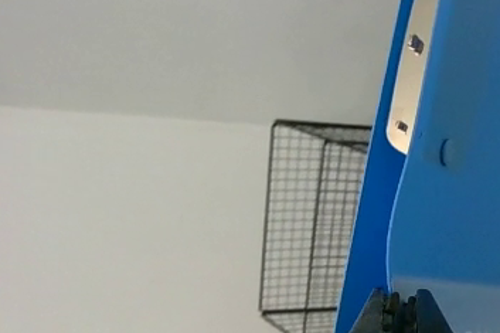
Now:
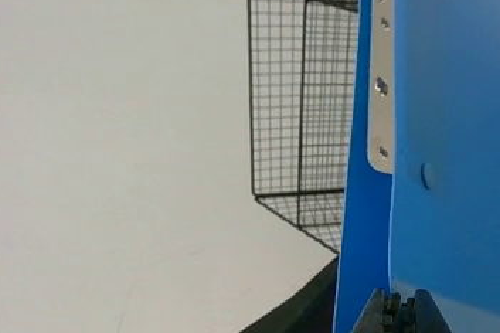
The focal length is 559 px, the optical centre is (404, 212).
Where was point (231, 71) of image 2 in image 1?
[249, 195]
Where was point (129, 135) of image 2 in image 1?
[149, 251]
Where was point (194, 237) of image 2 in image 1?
out of view
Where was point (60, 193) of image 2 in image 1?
[78, 304]
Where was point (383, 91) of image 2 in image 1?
moved
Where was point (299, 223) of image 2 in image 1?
out of view
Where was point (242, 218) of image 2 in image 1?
out of view
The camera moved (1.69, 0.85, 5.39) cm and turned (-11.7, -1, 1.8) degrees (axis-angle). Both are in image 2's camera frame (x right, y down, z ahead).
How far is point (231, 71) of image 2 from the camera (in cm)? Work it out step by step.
Same point in image 1: (249, 195)
Lens distortion: small
With the camera's turn undone = (249, 195) rotated by (11.7, 1, -1.8) degrees = (253, 84)
Parallax in x = 253 - 231 = 22 px
Pixels from centre = 253 - 404 = -151 px
Depth = (focal length · move right - pixels from centre · move ahead) / parallax = (559 · 1.69 - (-151) · 5.39) / 22 = (944.71 - (-813.89)) / 22 = 1758.6 / 22 = 79.9 cm
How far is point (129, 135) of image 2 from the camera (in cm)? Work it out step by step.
Same point in image 1: (149, 251)
Lens distortion: small
With the camera's turn undone = (149, 251) rotated by (11.7, 1, -1.8) degrees = (159, 144)
Parallax in x = 159 - 129 = 30 px
Pixels from centre = 159 - 404 = -245 px
Depth = (focal length · move right - pixels from centre · move ahead) / parallax = (559 · 1.69 - (-245) · 5.39) / 30 = (944.71 - (-1320.55)) / 30 = 2265.26 / 30 = 75.5 cm
